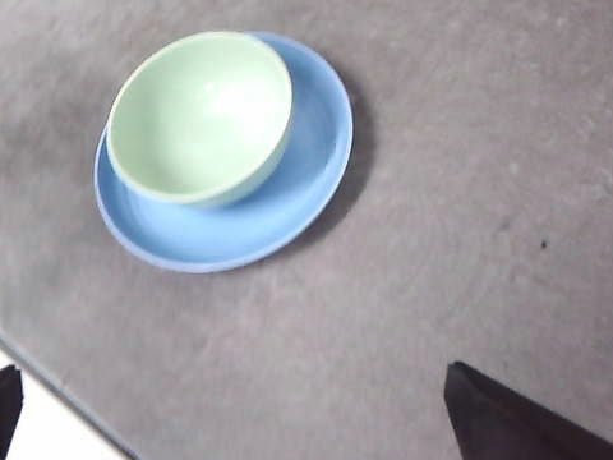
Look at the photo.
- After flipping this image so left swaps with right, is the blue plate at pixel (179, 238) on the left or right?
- right
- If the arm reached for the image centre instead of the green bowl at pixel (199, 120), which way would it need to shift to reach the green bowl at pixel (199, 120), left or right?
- left
